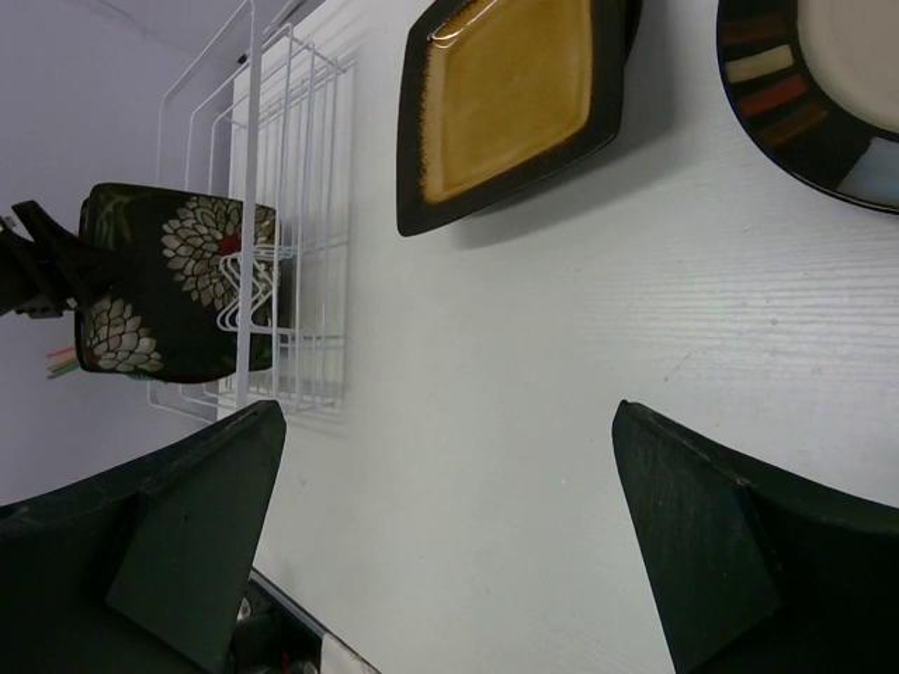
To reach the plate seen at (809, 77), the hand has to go right.
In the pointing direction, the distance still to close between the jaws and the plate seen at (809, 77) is 0.171 m.
